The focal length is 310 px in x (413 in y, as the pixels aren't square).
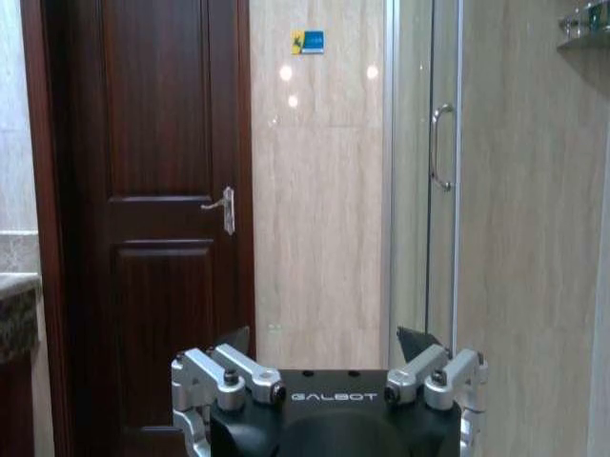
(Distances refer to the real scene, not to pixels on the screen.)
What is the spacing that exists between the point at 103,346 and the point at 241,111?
965 millimetres

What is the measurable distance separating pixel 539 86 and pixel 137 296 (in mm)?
1745

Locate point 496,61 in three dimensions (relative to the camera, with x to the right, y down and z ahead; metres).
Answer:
(0.719, -0.493, 1.174)

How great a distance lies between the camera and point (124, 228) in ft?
4.221

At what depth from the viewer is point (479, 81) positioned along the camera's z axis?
46.36 inches

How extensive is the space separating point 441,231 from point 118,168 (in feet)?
4.058

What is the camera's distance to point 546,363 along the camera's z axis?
4.215 feet

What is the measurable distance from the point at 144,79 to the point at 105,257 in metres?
0.579

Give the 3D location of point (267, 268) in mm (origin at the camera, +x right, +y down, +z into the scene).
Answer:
(-159, 102, 1212)

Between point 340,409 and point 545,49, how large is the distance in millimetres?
1503

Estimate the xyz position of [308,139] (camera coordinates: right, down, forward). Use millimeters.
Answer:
(1, -269, 1185)

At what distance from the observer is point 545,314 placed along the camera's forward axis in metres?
1.273

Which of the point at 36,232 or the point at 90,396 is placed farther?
the point at 90,396

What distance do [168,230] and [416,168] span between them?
1.023 m

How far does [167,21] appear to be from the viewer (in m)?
1.229

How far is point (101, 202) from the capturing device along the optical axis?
127.5cm

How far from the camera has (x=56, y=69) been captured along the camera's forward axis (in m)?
1.169

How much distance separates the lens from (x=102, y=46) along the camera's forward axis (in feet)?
4.039

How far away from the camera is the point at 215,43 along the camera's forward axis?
1237 mm

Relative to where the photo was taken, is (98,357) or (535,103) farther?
(98,357)

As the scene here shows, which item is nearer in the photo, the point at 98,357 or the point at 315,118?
the point at 315,118

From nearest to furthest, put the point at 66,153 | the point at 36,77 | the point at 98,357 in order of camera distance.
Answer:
1. the point at 36,77
2. the point at 66,153
3. the point at 98,357

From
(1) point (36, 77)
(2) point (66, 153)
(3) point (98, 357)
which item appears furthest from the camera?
(3) point (98, 357)
